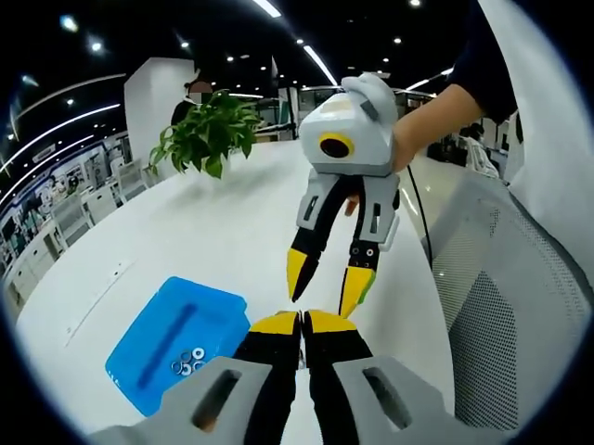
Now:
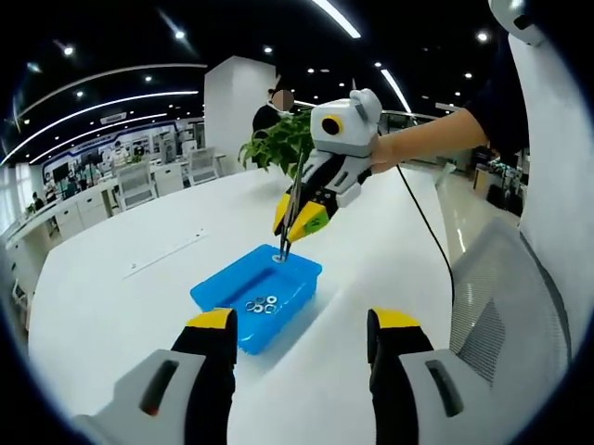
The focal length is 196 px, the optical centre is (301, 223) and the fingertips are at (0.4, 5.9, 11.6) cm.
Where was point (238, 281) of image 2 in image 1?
[154, 336]
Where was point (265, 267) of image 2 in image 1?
[183, 305]
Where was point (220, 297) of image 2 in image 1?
[140, 364]
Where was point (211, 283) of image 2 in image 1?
[123, 348]
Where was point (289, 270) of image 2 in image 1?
[210, 304]
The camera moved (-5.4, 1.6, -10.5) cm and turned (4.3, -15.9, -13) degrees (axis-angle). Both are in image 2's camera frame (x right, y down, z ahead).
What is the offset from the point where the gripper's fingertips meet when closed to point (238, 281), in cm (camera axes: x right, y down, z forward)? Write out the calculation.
Match in image 1: (154, 336)
Lens distortion: too large to triangulate
Estimated depth ≈ 30.2 cm
Right of the camera ≈ -10.4 cm
Down from the camera ≈ 9.6 cm
From the fingertips = (right, down, depth) - fingertips = (-10.4, 9.6, 30.2) - (0.4, 5.9, 11.6) = (-10.8, 3.7, 18.6) cm
Would the fingertips close on that exact spot? no
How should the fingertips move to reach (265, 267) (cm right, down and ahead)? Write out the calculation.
Match in image 1: (183, 305)
Lens distortion: too large to triangulate
Estimated depth ≈ 35.2 cm
Right of the camera ≈ -6.5 cm
Down from the camera ≈ 8.2 cm
From the fingertips = (right, down, depth) - fingertips = (-6.5, 8.2, 35.2) - (0.4, 5.9, 11.6) = (-6.9, 2.3, 23.6) cm
Would the fingertips close on that exact spot? no
